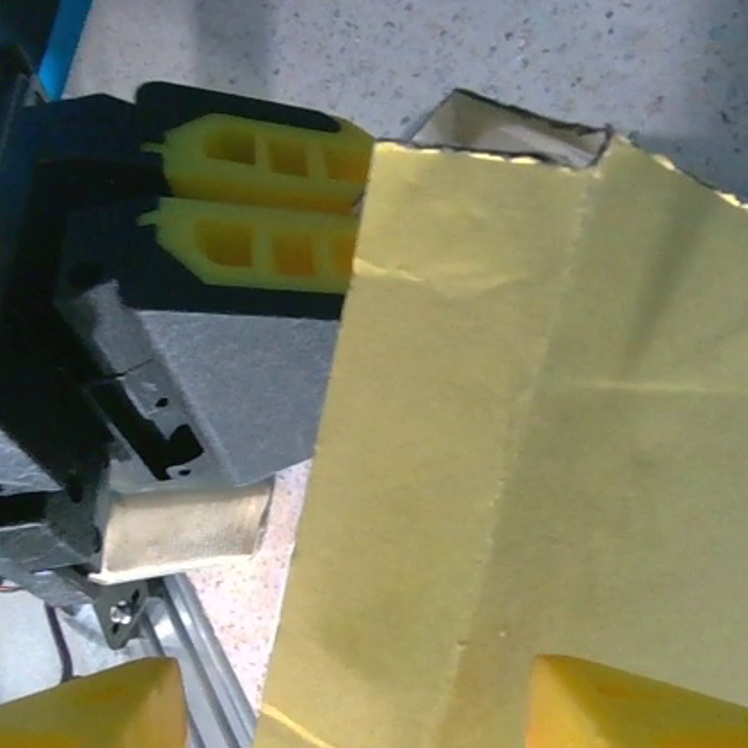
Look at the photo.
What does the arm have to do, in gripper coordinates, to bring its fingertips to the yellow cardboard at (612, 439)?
right 0.035 m / up 0.029 m / forward 0.017 m
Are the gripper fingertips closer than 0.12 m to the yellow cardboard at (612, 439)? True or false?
true
